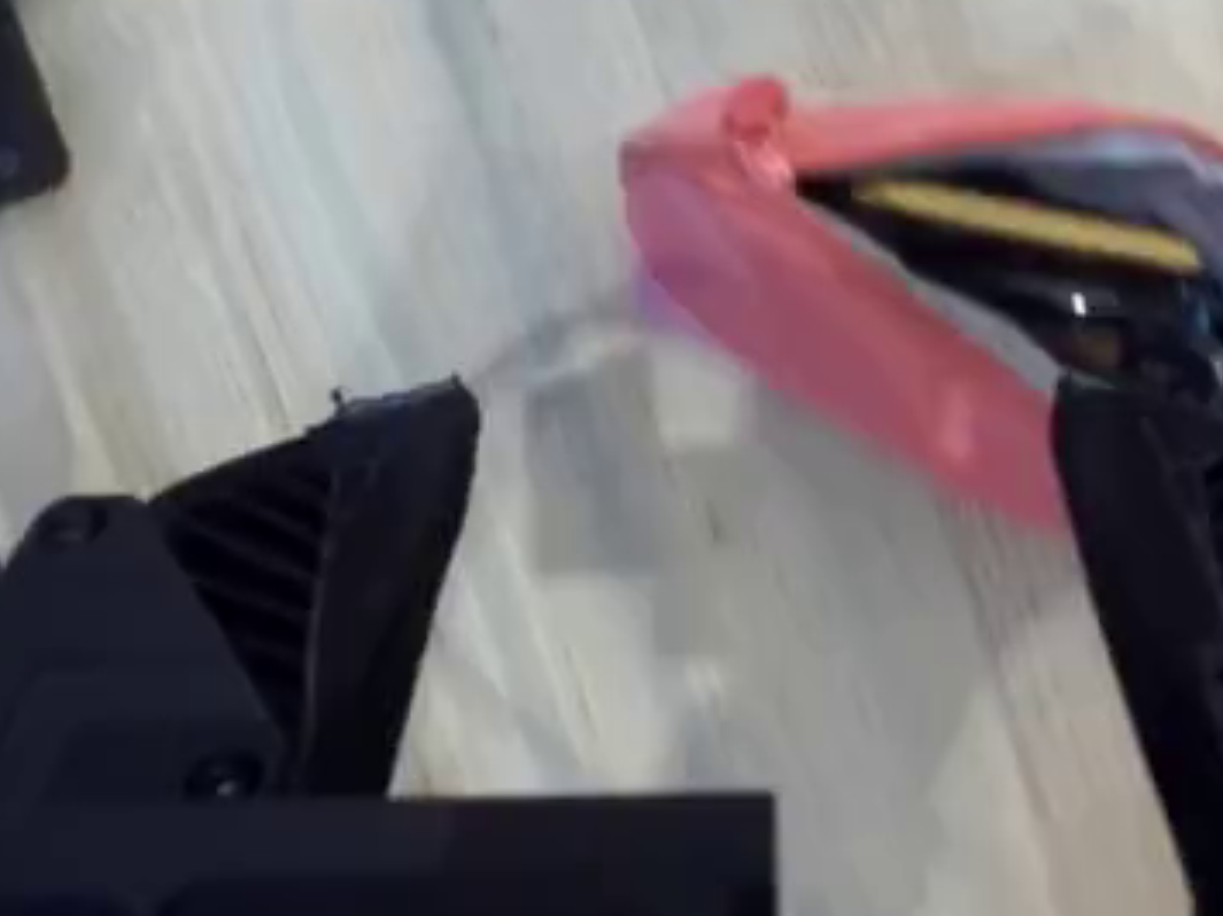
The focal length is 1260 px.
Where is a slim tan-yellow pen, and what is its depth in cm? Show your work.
Pixel: (1021, 222)
Endpoints: (864, 189), (1198, 259)
Span in pixels = sqrt((1198 - 864)^2 + (259 - 189)^2) = 341 px
Real span ≈ 10.6 cm
Depth = focal length * real span / span in pixels = 1260 * 10.6 / 341 = 39.2 cm
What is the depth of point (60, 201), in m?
0.422
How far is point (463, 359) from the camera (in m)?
0.427
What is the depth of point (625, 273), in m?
0.424
